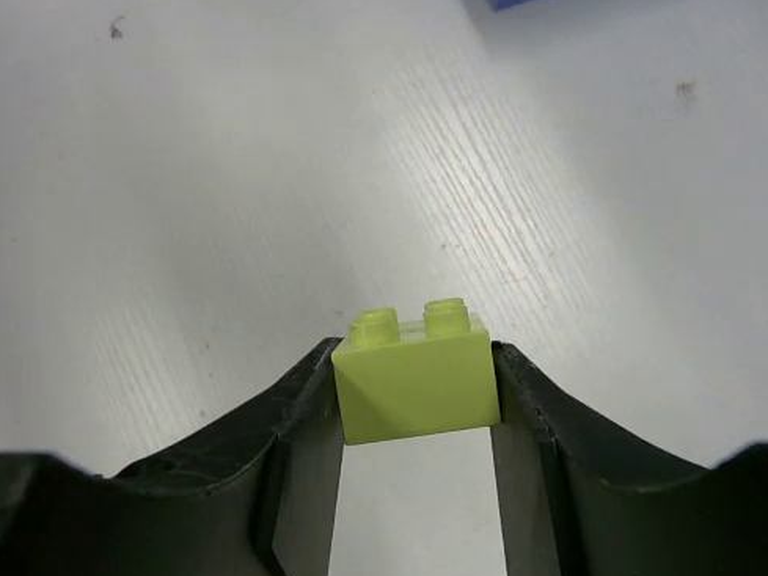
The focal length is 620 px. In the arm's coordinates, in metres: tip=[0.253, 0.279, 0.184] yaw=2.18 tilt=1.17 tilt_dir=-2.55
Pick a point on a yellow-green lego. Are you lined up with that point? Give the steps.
Yellow-green lego: at (410, 379)
Spot straight below the gripper: (417, 354)
Error right in the image ≈ -0.002 m
Error up in the image ≈ -0.010 m
Image right, in the arm's axes = (cos(yaw), sin(yaw)) = (cos(2.18), sin(2.18)) = (-0.572, 0.820)
Image up, in the arm's axes = (-sin(yaw), cos(yaw)) = (-0.820, -0.572)
Move = error right × image right + error up × image up = -0.002 × (-0.572, 0.820) + (-0.010) × (-0.820, -0.572) = (0.009, 0.004) m
Target = tip + move = (0.253, 0.279) + (0.009, 0.004) = (0.262, 0.283) m
Length of the move = √(0.009² + 0.004²) = 0.010 m
Lined up (within 0.02 m)? 0.010 < 0.02, so yes
